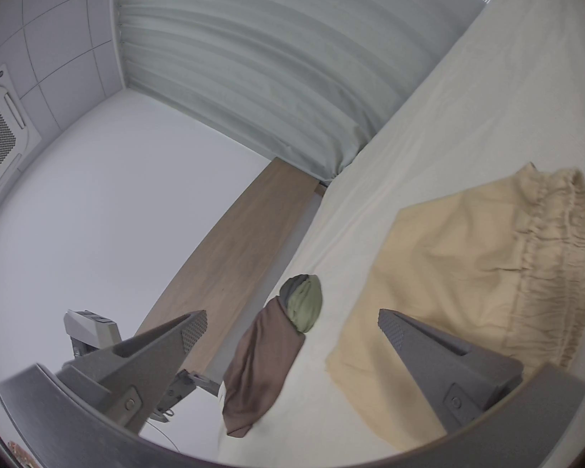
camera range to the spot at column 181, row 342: 6.9 centimeters.
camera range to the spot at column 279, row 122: 112.2 centimeters.
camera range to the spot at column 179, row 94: 115.7 centimeters.
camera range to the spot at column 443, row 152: 25.9 centimeters.
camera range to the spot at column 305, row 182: 132.3 centimeters.
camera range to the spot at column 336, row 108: 87.0 centimeters.
